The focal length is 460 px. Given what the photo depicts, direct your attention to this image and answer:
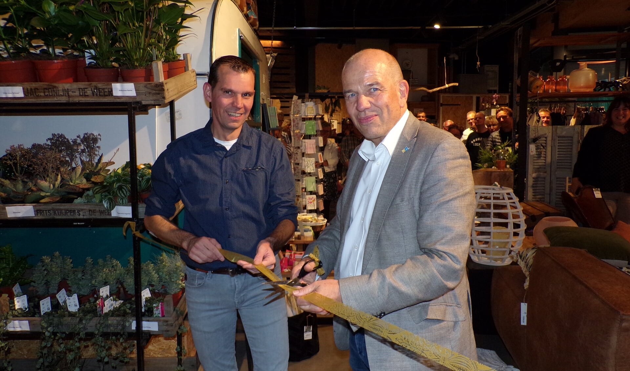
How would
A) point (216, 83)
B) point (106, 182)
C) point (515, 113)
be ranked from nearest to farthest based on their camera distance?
point (216, 83) < point (106, 182) < point (515, 113)

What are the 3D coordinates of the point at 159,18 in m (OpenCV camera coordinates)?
(-0.84, -0.91, 2.52)

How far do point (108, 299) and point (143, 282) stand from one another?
0.22 m

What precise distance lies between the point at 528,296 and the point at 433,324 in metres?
1.36

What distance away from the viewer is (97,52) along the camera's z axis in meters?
2.43

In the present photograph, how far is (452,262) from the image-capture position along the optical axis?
1348 millimetres

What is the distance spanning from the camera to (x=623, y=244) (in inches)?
100

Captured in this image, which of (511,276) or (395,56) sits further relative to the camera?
(395,56)

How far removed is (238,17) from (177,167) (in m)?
2.17

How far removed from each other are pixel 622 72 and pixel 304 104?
33.9ft

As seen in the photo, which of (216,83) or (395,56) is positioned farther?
(395,56)

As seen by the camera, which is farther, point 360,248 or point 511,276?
point 511,276

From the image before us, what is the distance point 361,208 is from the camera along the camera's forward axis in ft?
5.42

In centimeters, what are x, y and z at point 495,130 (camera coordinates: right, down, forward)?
(292, -88, 750)

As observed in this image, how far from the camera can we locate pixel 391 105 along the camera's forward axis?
158 cm

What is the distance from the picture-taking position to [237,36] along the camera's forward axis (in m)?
3.88

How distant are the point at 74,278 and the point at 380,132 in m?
2.22

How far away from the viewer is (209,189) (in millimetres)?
2205

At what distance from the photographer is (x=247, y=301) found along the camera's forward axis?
2.23 metres

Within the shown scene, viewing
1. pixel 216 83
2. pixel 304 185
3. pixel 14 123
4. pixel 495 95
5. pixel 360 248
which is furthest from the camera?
pixel 495 95

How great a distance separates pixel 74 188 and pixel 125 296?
74cm

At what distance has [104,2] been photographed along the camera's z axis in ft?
7.56

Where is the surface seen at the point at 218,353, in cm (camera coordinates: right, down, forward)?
(-46, 80, 222)
